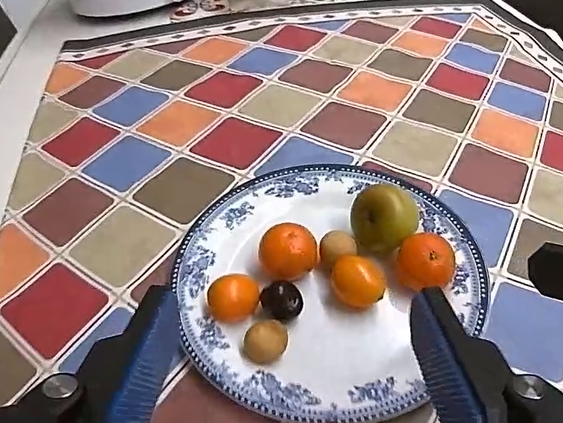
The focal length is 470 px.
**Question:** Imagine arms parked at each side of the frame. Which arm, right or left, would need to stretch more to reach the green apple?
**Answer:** left

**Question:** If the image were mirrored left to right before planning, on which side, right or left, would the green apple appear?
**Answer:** left

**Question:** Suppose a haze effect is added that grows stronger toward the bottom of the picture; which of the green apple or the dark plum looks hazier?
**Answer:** the dark plum

